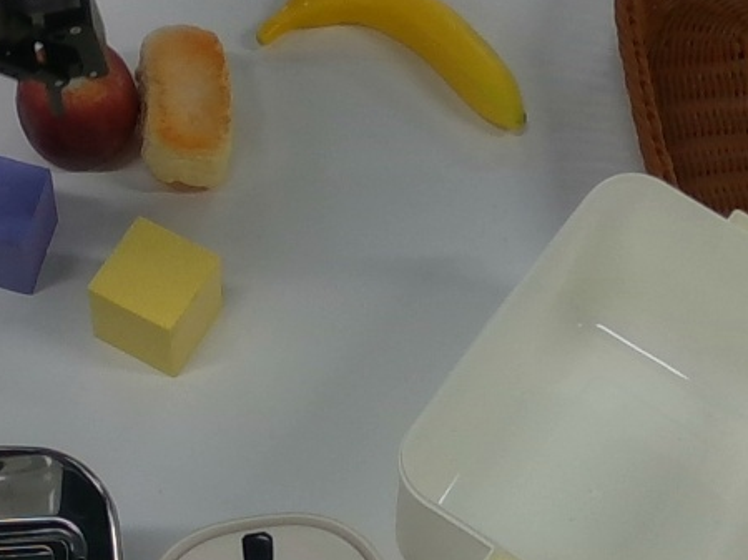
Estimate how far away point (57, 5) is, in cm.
69.5
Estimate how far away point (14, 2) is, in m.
0.679
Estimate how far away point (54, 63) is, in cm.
74.4
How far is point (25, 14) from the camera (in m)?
0.695
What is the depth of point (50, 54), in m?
0.746
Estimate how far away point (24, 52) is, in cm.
72.8
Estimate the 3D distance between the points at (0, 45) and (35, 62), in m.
0.025
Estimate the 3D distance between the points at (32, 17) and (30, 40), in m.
0.031
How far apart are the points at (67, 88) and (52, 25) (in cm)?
6.6
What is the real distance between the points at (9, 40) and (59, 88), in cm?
6.9
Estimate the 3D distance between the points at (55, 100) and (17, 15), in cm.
9.0
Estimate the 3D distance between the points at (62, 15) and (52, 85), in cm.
6.6
